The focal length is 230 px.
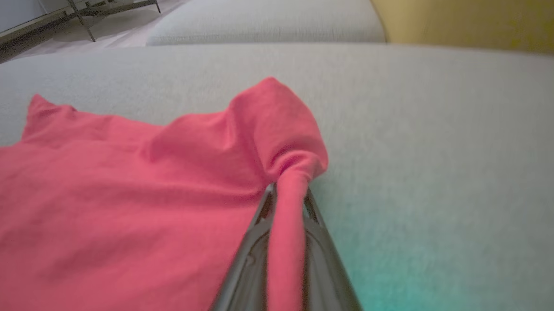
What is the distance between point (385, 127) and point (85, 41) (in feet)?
7.692

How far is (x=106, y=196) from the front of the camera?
4.45 inches

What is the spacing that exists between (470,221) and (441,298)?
0.044 m

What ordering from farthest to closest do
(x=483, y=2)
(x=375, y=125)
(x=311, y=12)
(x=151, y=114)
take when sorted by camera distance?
(x=311, y=12) → (x=483, y=2) → (x=151, y=114) → (x=375, y=125)

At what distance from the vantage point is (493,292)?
0.089 metres

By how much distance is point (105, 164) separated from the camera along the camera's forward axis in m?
0.127

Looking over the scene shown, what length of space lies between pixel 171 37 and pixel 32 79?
30.0cm

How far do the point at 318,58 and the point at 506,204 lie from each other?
21.3 cm

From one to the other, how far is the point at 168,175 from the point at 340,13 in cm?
53.4

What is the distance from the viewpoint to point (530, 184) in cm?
12.1

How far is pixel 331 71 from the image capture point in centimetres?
23.2

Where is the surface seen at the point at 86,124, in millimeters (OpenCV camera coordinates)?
(-123, -20, 153)

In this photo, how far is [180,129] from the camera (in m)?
0.123

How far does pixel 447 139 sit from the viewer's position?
15.0cm

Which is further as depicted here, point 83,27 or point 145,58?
point 83,27

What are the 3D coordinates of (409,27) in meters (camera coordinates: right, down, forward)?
(0.250, -0.241, 0.441)

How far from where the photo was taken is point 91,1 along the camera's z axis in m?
2.441

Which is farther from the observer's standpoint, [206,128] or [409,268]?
[206,128]

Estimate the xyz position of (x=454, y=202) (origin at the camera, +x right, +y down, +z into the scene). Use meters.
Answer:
(0.094, 0.025, 0.118)

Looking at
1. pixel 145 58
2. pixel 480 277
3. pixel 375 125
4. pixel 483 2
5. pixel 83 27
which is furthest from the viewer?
pixel 83 27

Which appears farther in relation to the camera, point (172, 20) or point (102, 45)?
point (102, 45)

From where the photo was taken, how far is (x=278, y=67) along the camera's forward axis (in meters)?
0.248

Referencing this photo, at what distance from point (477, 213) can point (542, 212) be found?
0.036m
